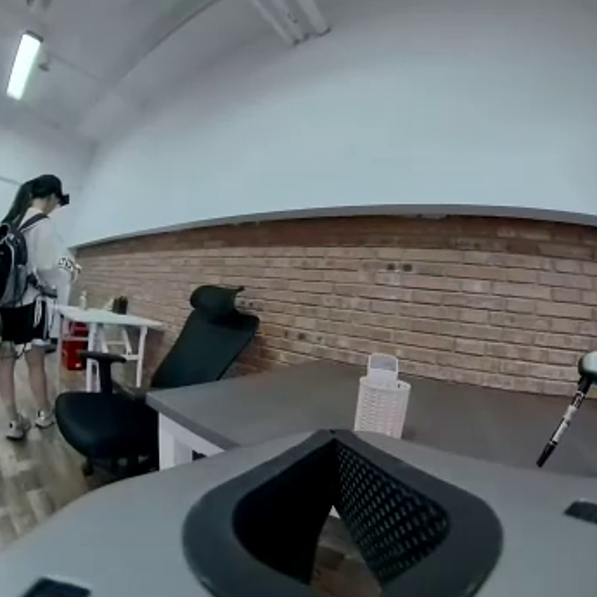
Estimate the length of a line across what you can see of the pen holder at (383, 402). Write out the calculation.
Real size ≈ 8.0 cm
Edge pixels: (359, 390), (407, 398)
Size in the image = √((407 − 359)² + (398 − 390)²) = 49 px
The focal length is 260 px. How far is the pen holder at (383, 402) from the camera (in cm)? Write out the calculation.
Depth = focal length × real size ÷ size in the image = 260 × 8.0 ÷ 49 = 42.4 cm
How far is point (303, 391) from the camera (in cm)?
67.3
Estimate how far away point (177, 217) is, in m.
1.611
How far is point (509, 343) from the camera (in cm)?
90.2
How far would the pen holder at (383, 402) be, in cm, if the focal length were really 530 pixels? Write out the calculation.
Depth = focal length × real size ÷ size in the image = 530 × 8.0 ÷ 49 = 86.5 cm
